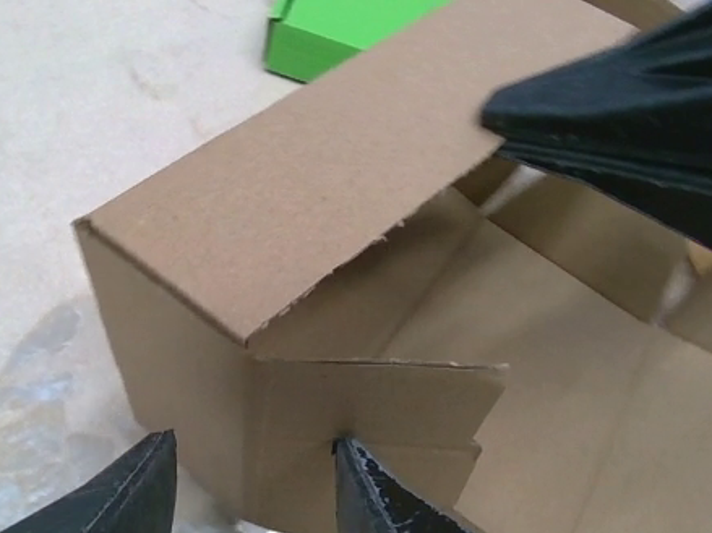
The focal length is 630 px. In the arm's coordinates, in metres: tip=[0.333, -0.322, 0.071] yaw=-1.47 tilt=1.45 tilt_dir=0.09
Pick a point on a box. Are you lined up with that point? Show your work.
Box: pixel (292, 253)
Spot straight below the gripper: (256, 452)
Offset right in the picture: about 0.002 m
Offset up in the picture: about 0.026 m
Picture right, in the arm's axes = (cos(yaw), sin(yaw)) = (cos(-1.47), sin(-1.47)) = (0.101, -0.995)
Picture up, in the arm's axes = (-sin(yaw), cos(yaw)) = (0.995, 0.101)
Move = offset right * picture right + offset up * picture up = 0.002 * (0.101, -0.995) + 0.026 * (0.995, 0.101) = (0.026, 0.001) m
Goal = tip + move = (0.333, -0.322) + (0.026, 0.001) = (0.359, -0.321) m
Length of the move = sqrt(0.026^2 + 0.001^2) = 0.026 m
Lined up (within 0.02 m)? 0.026 >= 0.02, so no
